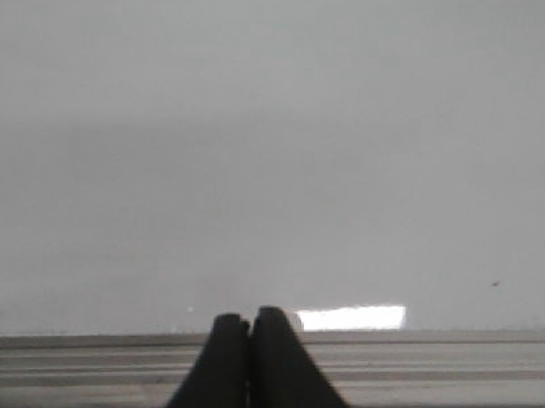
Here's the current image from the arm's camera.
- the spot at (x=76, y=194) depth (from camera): 19 cm
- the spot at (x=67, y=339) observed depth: 18 cm
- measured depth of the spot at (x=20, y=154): 19 cm
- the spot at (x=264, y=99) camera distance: 20 cm
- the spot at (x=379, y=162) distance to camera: 20 cm
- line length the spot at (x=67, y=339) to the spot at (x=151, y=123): 7 cm
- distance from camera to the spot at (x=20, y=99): 19 cm
